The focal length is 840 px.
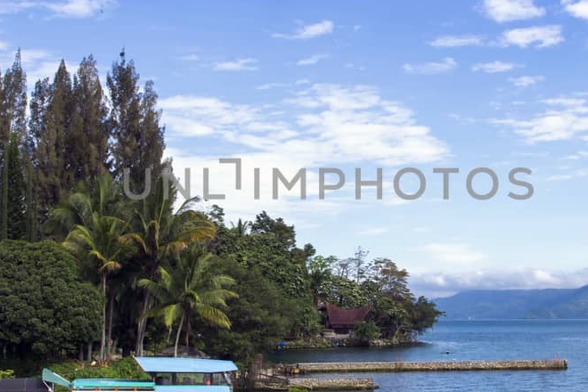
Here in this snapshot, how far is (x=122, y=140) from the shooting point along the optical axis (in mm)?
78501

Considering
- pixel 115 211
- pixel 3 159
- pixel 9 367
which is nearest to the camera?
pixel 9 367

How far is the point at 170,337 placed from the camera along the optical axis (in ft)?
213

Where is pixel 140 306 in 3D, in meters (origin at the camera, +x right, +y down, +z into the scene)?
(-11.45, 8.23, 63.68)

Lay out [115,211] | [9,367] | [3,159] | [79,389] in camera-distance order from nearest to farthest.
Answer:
[79,389]
[9,367]
[115,211]
[3,159]

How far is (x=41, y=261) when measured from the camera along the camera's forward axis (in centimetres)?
5322

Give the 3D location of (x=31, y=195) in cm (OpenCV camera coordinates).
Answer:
(-2148, -4, 7006)

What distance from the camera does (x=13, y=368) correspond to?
51471mm

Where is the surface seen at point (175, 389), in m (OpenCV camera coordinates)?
(-5.40, 8.85, 38.91)

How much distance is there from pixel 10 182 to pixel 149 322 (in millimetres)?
15864

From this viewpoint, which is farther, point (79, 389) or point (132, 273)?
point (132, 273)

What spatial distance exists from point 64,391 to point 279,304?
30.1m

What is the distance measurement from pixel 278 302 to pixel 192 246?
521 inches

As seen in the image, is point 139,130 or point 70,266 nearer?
point 70,266

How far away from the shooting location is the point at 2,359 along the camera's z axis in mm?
51964

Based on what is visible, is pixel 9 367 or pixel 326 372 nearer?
pixel 9 367

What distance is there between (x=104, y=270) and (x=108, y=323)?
19.5 ft

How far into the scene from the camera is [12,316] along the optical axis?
160 ft

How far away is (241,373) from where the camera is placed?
6478 cm

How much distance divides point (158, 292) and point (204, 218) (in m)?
7.17

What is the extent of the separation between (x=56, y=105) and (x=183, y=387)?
4312cm

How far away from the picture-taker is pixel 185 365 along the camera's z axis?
4177cm

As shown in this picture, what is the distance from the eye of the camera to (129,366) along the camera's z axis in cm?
5111
